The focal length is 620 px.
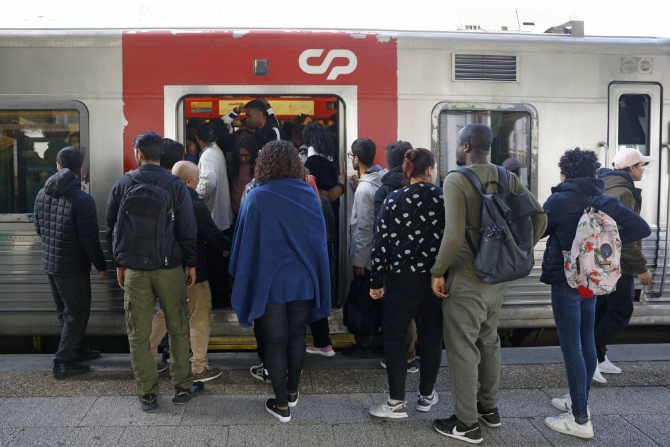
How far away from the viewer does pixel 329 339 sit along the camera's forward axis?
5.06 meters

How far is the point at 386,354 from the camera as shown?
3.88m

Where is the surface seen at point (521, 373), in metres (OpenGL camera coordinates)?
(1.45, -1.16, -4.80)

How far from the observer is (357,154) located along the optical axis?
473cm

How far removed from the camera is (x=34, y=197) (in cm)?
505

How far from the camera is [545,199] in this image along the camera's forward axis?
524 cm

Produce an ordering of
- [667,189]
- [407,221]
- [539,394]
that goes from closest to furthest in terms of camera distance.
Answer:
[407,221], [539,394], [667,189]

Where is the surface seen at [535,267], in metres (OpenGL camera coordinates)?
(1.72, -0.38, -5.29)

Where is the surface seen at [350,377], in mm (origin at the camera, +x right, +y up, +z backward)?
(116, -1169, -4695)

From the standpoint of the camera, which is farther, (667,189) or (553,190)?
(667,189)

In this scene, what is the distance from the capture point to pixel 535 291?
527 cm

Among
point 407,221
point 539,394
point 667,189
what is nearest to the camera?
point 407,221

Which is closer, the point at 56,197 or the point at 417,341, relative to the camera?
the point at 56,197

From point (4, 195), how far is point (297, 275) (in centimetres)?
284

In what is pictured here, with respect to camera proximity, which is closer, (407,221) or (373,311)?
(407,221)

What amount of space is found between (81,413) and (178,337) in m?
0.77

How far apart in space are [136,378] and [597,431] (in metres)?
2.93

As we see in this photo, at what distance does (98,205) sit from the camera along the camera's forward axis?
498 cm

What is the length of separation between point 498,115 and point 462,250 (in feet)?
6.78

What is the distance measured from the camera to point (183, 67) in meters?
4.97

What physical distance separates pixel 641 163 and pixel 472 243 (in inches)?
76.9

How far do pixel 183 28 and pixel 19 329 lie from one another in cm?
281

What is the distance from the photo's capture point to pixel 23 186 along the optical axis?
504cm
